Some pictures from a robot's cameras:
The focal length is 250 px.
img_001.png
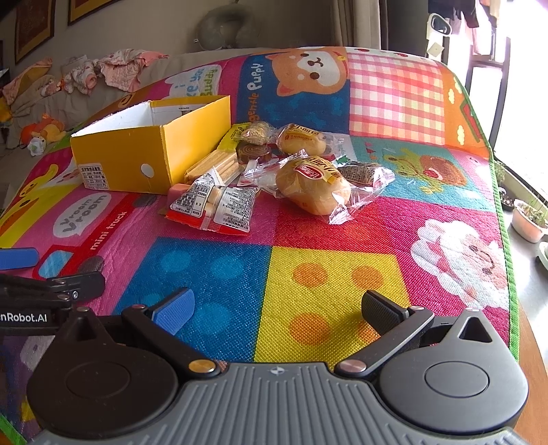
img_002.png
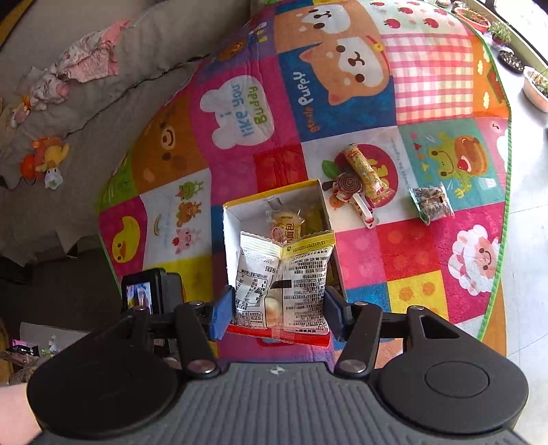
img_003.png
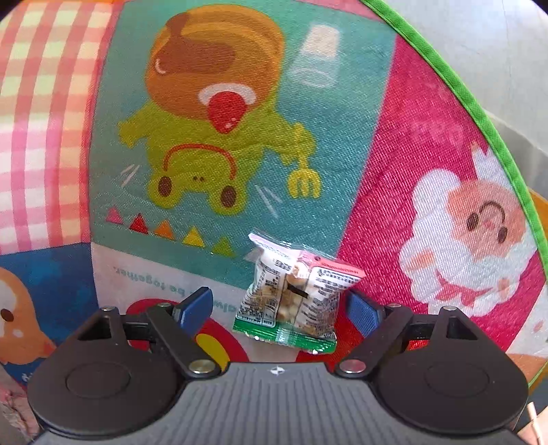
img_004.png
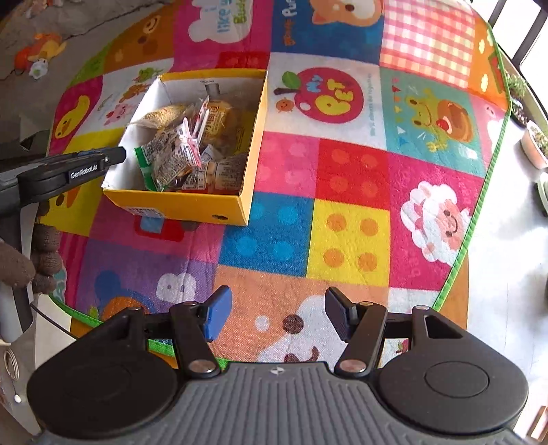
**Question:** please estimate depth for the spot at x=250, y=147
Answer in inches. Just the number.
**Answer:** 9.5

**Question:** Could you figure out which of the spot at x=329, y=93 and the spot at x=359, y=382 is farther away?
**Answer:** spot at x=329, y=93

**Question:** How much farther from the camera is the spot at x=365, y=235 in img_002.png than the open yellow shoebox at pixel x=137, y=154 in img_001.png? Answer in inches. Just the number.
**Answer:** 7.2

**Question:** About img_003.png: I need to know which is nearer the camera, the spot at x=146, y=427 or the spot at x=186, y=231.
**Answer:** spot at x=146, y=427

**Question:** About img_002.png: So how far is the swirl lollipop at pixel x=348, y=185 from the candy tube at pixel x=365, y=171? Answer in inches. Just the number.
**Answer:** 1.5

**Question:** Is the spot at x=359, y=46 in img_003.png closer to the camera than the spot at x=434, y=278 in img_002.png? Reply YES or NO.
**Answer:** YES

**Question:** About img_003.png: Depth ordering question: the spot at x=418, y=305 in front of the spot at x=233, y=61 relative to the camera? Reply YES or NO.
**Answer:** NO

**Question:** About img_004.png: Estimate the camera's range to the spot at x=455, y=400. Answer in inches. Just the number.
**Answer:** 1.5

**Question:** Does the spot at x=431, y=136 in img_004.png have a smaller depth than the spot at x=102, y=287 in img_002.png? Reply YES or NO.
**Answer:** YES

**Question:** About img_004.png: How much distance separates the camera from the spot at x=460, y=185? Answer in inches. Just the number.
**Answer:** 12.4

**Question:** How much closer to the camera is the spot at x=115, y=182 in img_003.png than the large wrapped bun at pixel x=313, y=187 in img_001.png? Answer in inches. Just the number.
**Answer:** 2.3

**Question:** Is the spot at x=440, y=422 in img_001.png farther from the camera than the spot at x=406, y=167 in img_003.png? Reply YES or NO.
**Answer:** NO

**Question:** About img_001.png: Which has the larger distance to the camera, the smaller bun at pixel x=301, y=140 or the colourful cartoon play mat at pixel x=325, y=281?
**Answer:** smaller bun

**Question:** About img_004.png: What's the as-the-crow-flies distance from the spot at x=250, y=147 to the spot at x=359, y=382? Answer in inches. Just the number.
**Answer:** 9.0

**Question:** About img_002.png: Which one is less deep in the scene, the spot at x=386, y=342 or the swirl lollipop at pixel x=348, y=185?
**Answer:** spot at x=386, y=342

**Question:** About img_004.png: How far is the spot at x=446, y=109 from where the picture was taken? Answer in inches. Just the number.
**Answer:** 13.7

